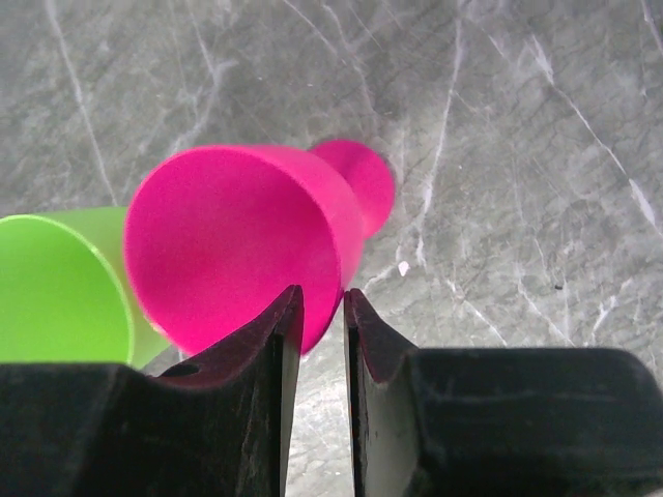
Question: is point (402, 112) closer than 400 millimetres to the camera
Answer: yes

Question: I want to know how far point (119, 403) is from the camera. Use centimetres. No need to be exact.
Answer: 3 centimetres

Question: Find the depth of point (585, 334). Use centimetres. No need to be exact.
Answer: 28 centimetres

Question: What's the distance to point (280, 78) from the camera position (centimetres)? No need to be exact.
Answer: 29 centimetres

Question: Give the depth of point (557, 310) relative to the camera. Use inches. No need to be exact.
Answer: 11 inches

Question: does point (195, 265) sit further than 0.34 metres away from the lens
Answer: no

